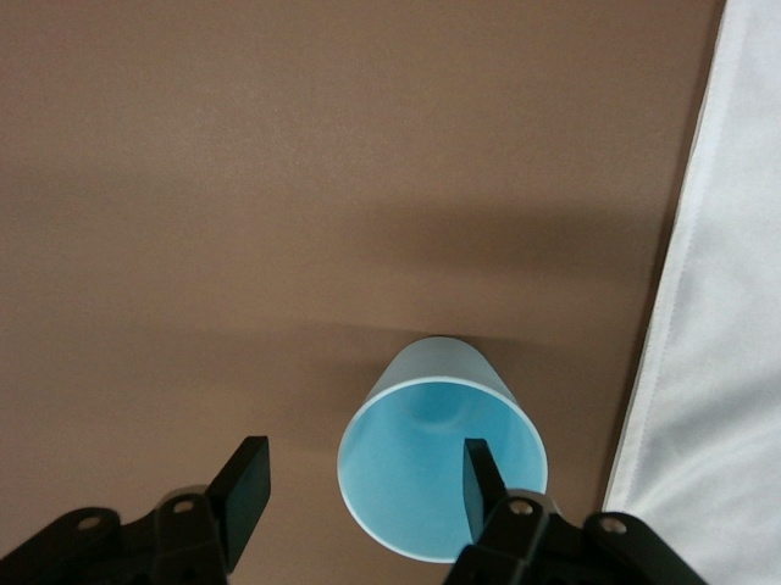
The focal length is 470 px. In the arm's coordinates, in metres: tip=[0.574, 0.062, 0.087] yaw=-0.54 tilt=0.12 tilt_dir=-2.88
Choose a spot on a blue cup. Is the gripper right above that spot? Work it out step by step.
Blue cup: at (441, 395)
Spot straight below the gripper: (390, 382)
Error right in the image ≈ 0.027 m
Error up in the image ≈ -0.007 m
Image right, in the arm's axes = (cos(yaw), sin(yaw)) = (cos(-0.54), sin(-0.54)) = (0.858, -0.514)
Image up, in the arm's axes = (-sin(yaw), cos(yaw)) = (0.514, 0.858)
Move = error right · image right + error up · image up = 0.027 · (0.858, -0.514) + (-0.007) · (0.514, 0.858) = (0.020, -0.020) m
Goal = tip + move = (0.574, 0.062) + (0.020, -0.020) = (0.594, 0.042) m
Distance to move = √(0.020² + (-0.020)²) = 0.028 m
Lined up (within 0.02 m)? 0.028 ≥ 0.02, so no
